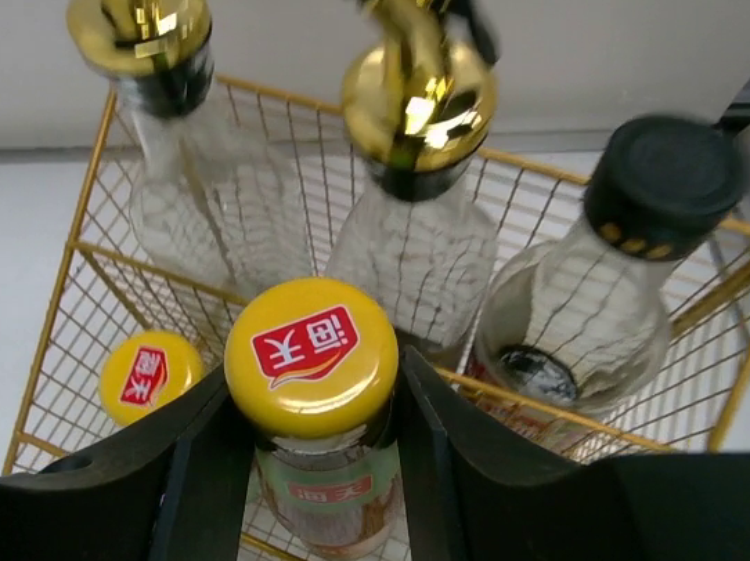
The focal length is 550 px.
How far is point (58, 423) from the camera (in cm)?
38.9
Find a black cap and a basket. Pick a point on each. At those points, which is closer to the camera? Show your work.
Black cap: at (669, 177), depth ≈ 12.0 cm
Basket: at (727, 292), depth ≈ 19.9 cm
Depths: 12.0 < 19.9
Closer: black cap
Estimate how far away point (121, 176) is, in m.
0.49
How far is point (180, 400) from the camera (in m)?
0.10
